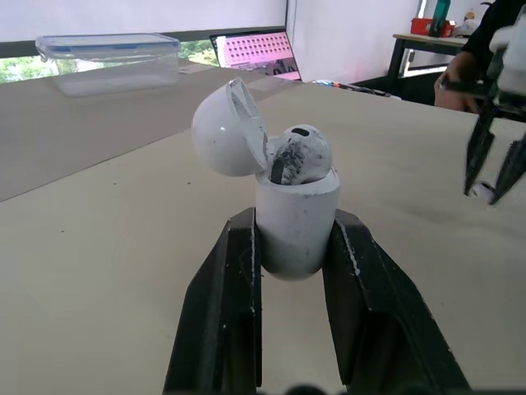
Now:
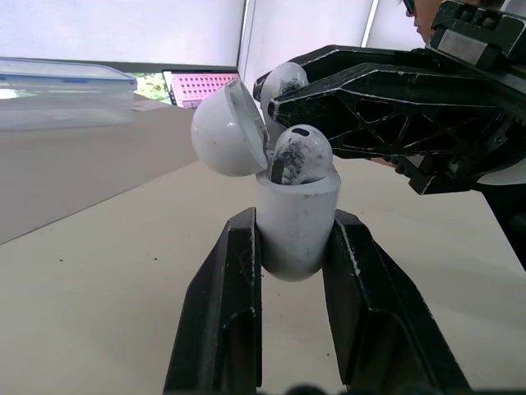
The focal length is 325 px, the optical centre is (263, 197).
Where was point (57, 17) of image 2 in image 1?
out of view
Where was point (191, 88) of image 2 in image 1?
[239, 51]
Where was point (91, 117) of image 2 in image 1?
[142, 80]
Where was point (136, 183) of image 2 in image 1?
[176, 131]
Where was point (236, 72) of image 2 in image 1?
[283, 30]
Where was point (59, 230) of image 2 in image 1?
[111, 166]
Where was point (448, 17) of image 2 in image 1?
out of view
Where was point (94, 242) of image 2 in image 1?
[138, 174]
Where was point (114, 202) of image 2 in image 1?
[157, 145]
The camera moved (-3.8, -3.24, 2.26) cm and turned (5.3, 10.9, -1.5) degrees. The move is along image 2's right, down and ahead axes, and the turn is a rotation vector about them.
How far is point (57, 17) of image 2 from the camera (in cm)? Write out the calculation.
In image 1: out of view, so can't triangulate
Estimated depth ~ 71.2 cm
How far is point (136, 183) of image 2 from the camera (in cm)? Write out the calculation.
In image 1: (176, 131)
Lens distortion: small
With the camera's turn undone = (176, 131) rotated by (-5.3, -10.9, 1.5) degrees = (109, 155)
Shift in y = 155 - 183 = -28 px
Pixels from centre = 155 - 197 = -42 px
Depth = (focal length * move down - pixels from centre * move ahead) / shift = (325 * (-3.24) - (-42) * 2.26) / (-28) = (-1053 - (-94.92)) / (-28) = -958.08 / (-28) = 34.2 cm
